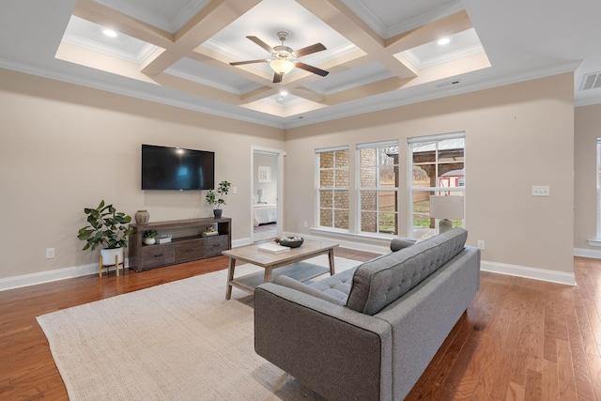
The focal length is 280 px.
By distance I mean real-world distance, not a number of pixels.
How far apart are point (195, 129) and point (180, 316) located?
354 cm

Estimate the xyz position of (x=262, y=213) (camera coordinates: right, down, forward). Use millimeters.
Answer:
(-1196, 414, 8758)

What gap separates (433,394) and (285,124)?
5.83 metres

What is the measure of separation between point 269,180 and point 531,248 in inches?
305

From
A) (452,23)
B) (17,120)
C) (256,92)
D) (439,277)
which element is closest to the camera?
(439,277)

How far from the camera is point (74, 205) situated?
3.81m

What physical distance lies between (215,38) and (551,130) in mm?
4323

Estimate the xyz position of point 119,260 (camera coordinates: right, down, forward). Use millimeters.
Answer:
(-2534, 842, 3902)

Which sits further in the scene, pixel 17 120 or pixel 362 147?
pixel 362 147

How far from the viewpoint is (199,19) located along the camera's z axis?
2652mm

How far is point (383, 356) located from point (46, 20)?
3777 millimetres

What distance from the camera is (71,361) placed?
1935 millimetres

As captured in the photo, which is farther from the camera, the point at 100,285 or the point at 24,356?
the point at 100,285

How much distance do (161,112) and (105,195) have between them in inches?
62.9

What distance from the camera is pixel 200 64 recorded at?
397 centimetres

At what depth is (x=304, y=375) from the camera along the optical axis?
4.70ft

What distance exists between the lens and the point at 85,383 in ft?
5.62

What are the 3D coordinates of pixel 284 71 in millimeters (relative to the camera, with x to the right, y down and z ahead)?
(-185, -1445, 3127)

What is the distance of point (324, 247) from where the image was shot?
324cm

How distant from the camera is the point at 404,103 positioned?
4738 mm

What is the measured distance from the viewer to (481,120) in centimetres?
402

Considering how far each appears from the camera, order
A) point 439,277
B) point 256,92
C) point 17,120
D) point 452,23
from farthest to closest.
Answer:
point 256,92
point 17,120
point 452,23
point 439,277
